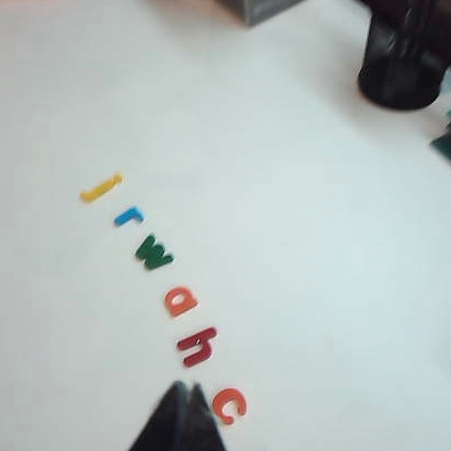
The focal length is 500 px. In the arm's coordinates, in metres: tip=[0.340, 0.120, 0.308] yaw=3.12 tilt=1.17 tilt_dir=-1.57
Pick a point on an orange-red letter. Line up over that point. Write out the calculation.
Orange-red letter: at (176, 307)
Spot straight below the gripper: below the picture
Error right in the picture ≈ -0.056 m
Error up in the picture ≈ 0.140 m
Picture right, in the arm's axes = (cos(yaw), sin(yaw)) = (cos(3.12), sin(3.12)) = (-1.000, 0.022)
Picture up, in the arm's axes = (-sin(yaw), cos(yaw)) = (-0.022, -1.000)
Move = error right * picture right + error up * picture up = -0.056 * (-1.000, 0.022) + 0.140 * (-0.022, -1.000) = (0.053, -0.141) m
Goal = tip + move = (0.340, 0.120) + (0.053, -0.141) = (0.393, -0.021) m
Distance to move = sqrt(0.053^2 + (-0.141)^2) = 0.151 m
Lined up already (within 0.02 m)? 0.151 >= 0.02, so no
